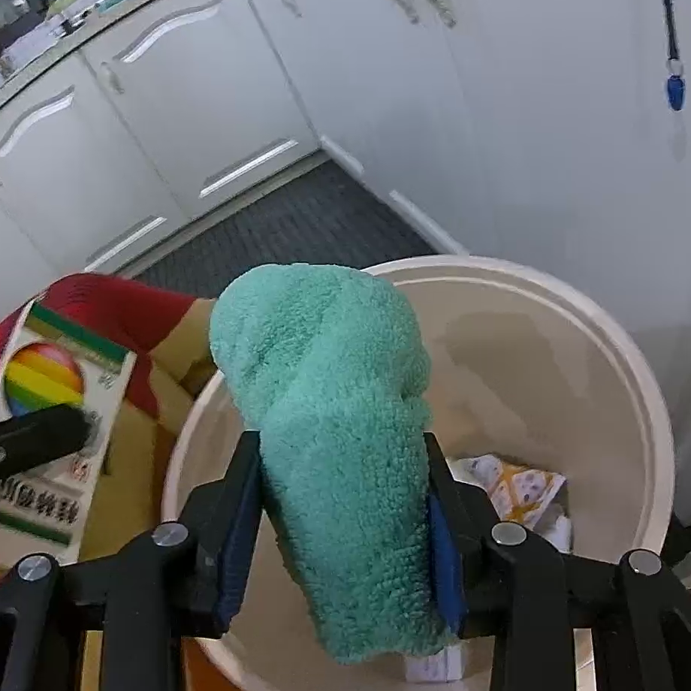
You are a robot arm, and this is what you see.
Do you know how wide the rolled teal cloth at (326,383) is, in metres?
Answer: 0.037 m
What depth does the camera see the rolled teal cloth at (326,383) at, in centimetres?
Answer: 10.1 cm
